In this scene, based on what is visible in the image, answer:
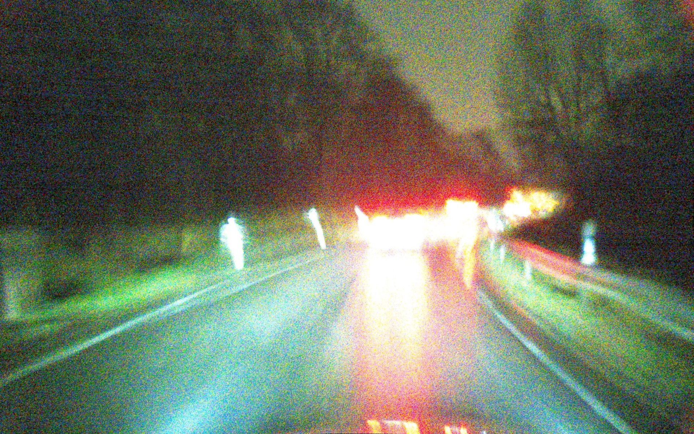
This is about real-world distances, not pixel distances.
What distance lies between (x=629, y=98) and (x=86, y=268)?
27.3 meters

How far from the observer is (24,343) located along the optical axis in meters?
6.33

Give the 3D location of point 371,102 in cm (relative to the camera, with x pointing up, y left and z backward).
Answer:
(742, -133, -4102)

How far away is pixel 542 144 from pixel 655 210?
3117cm

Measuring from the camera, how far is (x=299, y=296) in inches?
381

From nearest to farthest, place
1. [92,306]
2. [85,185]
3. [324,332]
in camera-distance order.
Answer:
[324,332], [92,306], [85,185]

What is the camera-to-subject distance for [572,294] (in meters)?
9.02

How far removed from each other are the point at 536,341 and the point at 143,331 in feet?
15.2

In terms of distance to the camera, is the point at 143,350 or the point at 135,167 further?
the point at 135,167

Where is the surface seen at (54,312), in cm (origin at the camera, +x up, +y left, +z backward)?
(-130, 410, -801)

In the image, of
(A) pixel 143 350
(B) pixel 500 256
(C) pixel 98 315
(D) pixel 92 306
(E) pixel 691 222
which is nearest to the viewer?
(A) pixel 143 350

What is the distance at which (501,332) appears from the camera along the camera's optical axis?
7.30 m

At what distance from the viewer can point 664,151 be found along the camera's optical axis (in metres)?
15.4

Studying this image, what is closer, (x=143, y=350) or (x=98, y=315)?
(x=143, y=350)

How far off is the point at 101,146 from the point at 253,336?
509 inches

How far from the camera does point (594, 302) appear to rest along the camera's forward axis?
319 inches

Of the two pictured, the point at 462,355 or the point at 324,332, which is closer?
the point at 462,355

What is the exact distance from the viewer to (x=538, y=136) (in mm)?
41181

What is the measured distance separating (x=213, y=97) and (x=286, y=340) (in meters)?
22.6

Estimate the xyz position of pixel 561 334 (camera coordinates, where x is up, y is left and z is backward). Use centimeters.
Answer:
(-142, -258, -721)

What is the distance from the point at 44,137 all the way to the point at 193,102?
11879 millimetres

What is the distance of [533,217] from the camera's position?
4218cm

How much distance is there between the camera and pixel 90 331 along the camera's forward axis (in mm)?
6957
